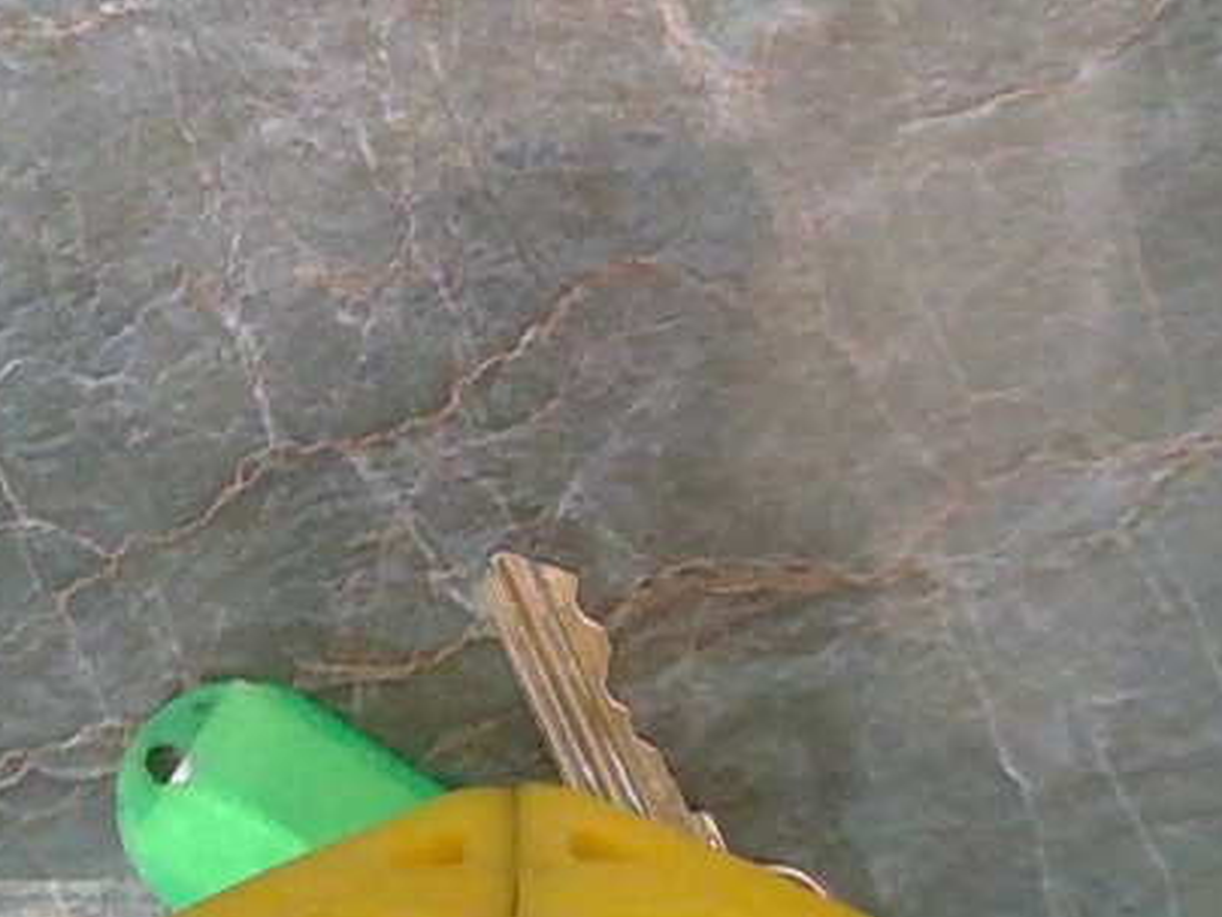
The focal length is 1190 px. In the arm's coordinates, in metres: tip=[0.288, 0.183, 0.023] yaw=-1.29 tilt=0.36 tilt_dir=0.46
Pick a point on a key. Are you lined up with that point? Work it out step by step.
Key: at (255, 779)
Going straight down, the gripper lands at: (534, 800)
Offset right in the picture ≈ -0.023 m
Offset up in the picture ≈ 0.003 m
Picture right, in the arm's axes = (cos(yaw), sin(yaw)) = (cos(-1.29), sin(-1.29)) = (0.277, -0.961)
Picture up, in the arm's axes = (-sin(yaw), cos(yaw)) = (0.961, 0.277)
Move = offset right * picture right + offset up * picture up = -0.023 * (0.277, -0.961) + 0.003 * (0.961, 0.277) = (-0.003, 0.023) m
Goal = tip + move = (0.288, 0.183) + (-0.003, 0.023) = (0.285, 0.206) m
Distance to move = sqrt((-0.003)^2 + 0.023^2) = 0.023 m
Lined up (within 0.02 m)? 0.023 >= 0.02, so no
